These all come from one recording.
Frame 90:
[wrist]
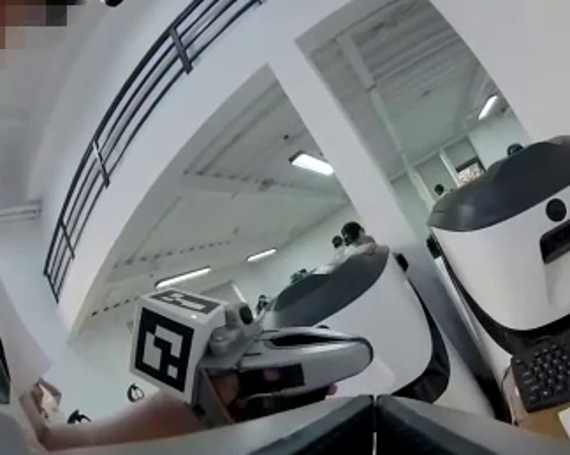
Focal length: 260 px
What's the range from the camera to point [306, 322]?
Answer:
approx. 689 mm
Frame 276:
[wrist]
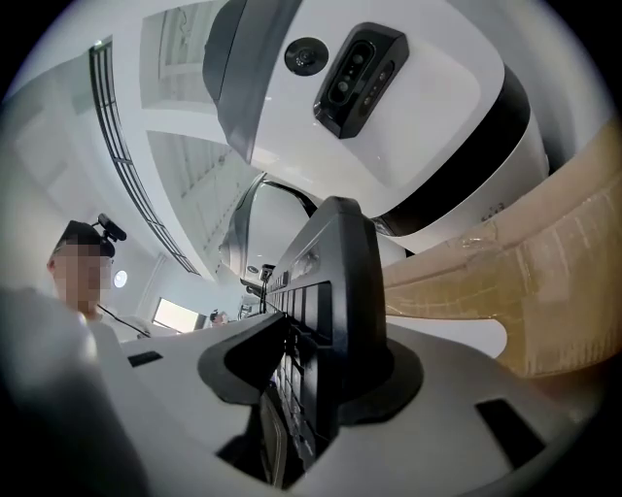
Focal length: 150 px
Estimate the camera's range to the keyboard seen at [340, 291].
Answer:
approx. 71 mm
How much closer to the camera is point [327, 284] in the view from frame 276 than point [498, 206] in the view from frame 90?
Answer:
380 mm
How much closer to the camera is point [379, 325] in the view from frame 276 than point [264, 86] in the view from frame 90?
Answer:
1753 mm
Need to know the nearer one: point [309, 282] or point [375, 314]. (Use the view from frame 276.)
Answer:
point [375, 314]
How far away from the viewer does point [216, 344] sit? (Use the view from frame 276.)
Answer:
approx. 69 mm
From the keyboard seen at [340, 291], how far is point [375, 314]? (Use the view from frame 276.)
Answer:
approx. 21 mm
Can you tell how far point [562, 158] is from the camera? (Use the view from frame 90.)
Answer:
approx. 394 mm
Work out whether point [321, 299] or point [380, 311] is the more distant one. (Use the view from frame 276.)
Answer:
point [321, 299]
